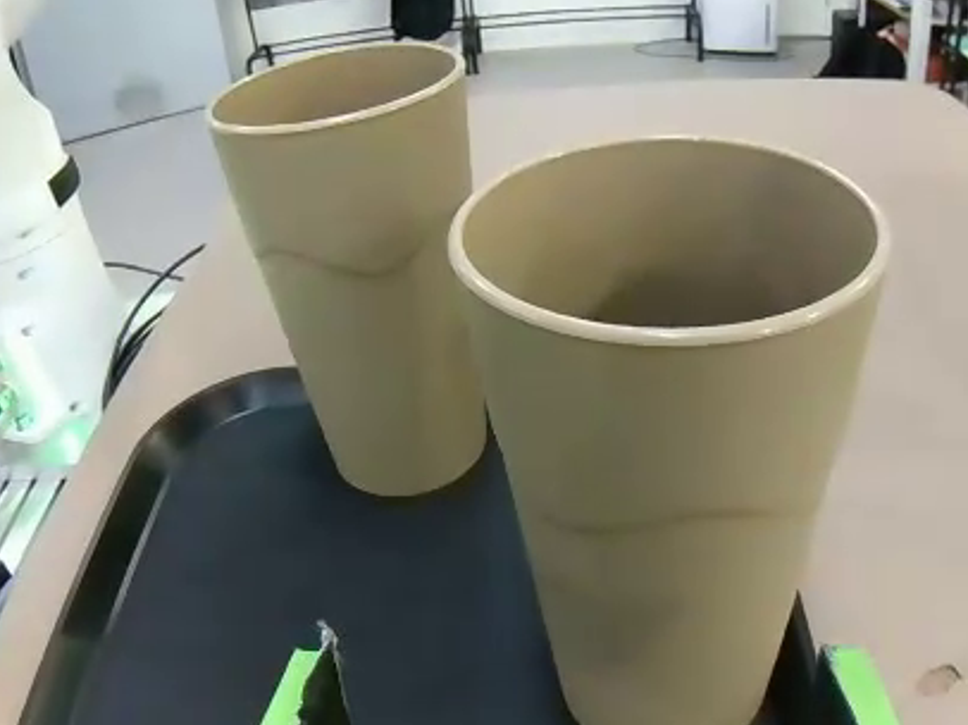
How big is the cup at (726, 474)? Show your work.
Real size ≈ 13.5 cm
Edge pixels: (641, 142), (774, 657)
Size in the image = √((774 − 641)² + (657 − 142)²) = 532 px
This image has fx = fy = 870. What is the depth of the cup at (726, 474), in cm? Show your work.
Depth = focal length × real size / size in the image = 870 × 13.5 / 532 = 22.1 cm
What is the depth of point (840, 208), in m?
0.17
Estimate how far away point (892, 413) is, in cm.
35.7
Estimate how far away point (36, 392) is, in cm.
58.3
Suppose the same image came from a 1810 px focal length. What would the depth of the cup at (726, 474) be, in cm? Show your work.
Depth = focal length × real size / size in the image = 1810 × 13.5 / 532 = 45.9 cm
